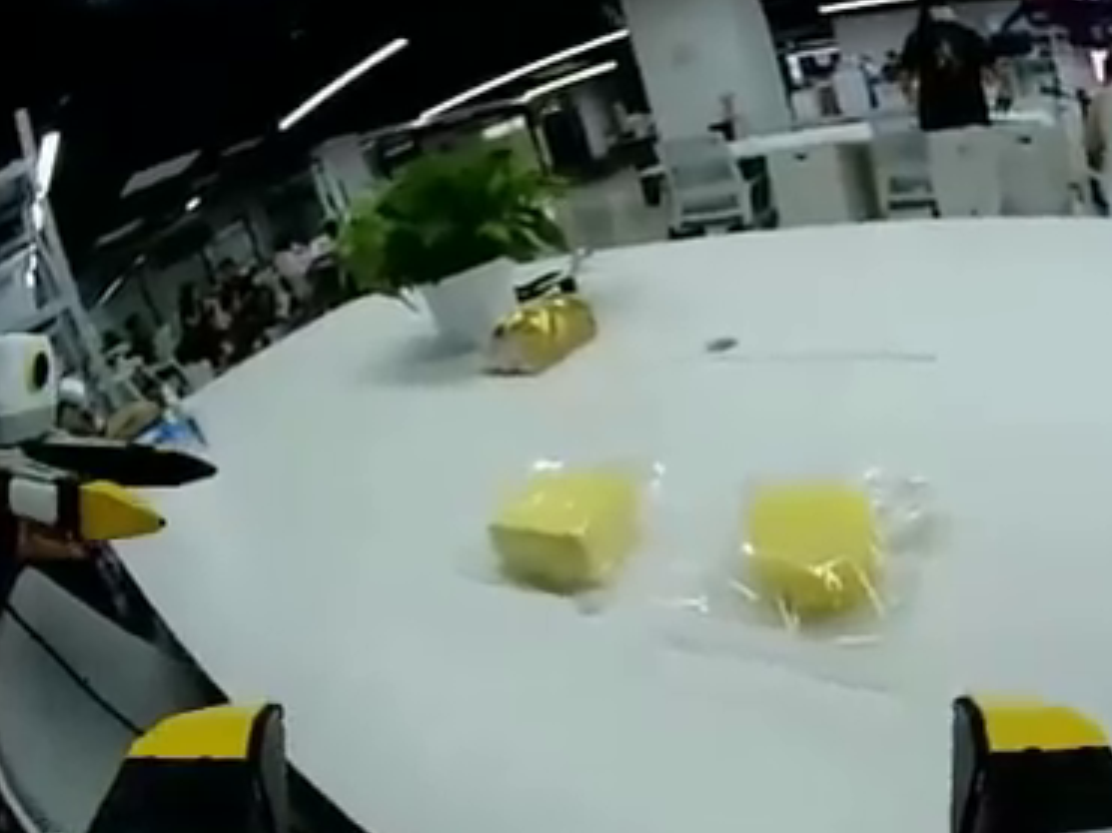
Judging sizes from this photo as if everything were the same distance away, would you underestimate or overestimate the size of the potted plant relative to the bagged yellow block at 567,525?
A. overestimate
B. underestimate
B.
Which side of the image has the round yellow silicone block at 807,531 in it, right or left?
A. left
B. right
B.
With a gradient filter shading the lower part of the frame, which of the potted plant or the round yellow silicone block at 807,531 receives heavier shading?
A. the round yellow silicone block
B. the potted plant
A.
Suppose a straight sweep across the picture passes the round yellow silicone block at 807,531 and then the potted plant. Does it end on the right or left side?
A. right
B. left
B.
